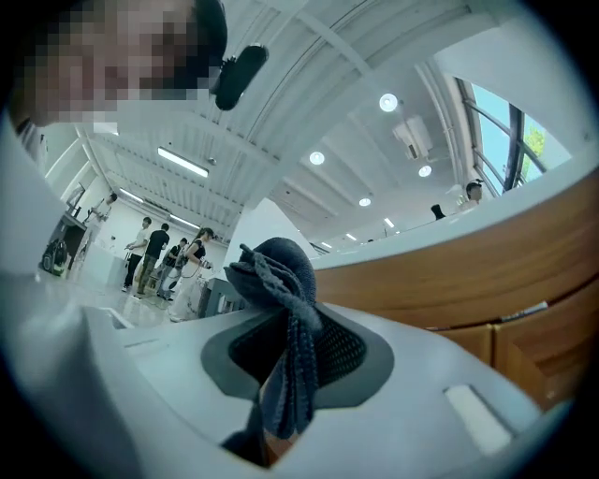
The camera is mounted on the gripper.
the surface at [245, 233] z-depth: 3.37 metres.
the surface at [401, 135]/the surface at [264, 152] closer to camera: The surface at [264, 152].
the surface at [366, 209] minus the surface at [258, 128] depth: 5.63 metres.
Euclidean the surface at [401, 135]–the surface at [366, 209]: 4.43 metres.
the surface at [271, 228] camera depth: 4.49 metres.
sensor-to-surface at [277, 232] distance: 4.65 metres.
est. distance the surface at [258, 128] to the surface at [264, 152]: 0.42 metres.
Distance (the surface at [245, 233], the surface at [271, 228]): 1.22 metres.
